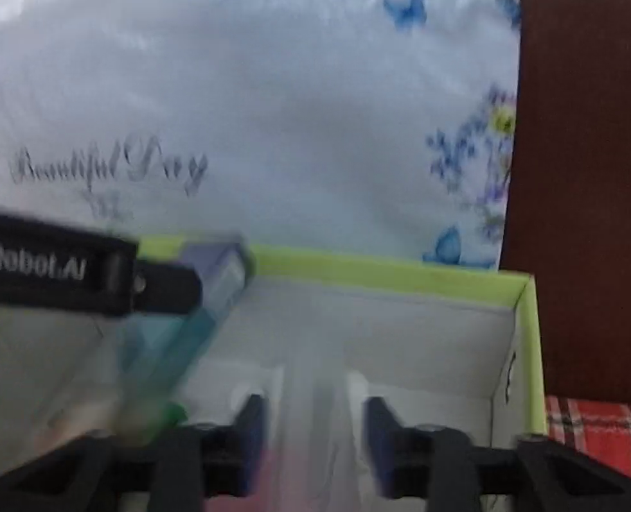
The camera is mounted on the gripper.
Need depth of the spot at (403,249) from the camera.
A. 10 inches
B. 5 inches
A
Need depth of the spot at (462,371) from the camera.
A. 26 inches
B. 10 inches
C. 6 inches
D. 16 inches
B
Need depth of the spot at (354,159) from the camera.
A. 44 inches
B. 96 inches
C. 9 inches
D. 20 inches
C
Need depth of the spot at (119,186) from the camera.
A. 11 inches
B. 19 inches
A
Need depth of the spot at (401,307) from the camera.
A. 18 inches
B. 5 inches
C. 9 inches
C
